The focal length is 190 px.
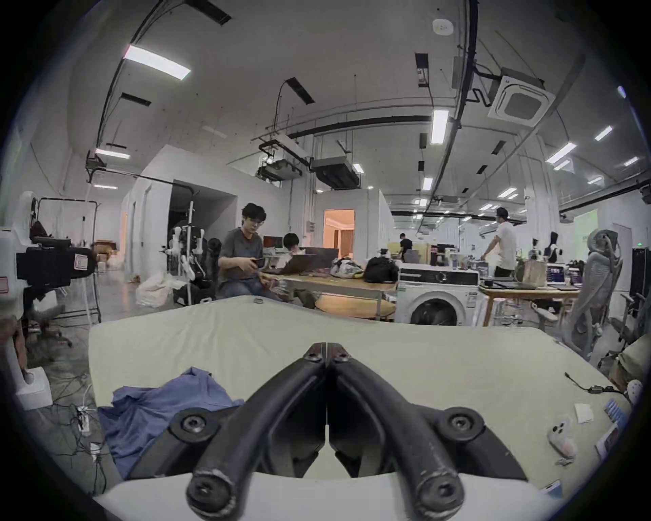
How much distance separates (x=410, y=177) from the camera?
776.8 cm

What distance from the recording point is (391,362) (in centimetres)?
56.9

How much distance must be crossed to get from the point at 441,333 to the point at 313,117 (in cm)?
650.6

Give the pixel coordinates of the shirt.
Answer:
(159, 405)

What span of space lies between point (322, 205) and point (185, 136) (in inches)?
219.70

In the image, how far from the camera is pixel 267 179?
6.154 meters

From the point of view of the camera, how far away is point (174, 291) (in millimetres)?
2374

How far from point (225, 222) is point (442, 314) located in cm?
538.7

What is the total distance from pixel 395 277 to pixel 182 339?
1.263m

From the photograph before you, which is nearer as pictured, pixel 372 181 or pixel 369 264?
pixel 369 264

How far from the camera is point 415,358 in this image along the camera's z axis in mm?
585

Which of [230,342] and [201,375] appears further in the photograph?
[230,342]

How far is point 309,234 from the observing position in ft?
21.710

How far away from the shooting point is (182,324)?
0.677 meters

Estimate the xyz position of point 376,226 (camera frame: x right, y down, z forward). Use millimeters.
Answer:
(1695, -1144, 6137)

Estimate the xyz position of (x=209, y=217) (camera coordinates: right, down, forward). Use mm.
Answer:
(-3486, -1309, 5036)

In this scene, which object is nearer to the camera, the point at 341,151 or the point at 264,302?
the point at 264,302

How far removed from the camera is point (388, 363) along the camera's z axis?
56.4 centimetres
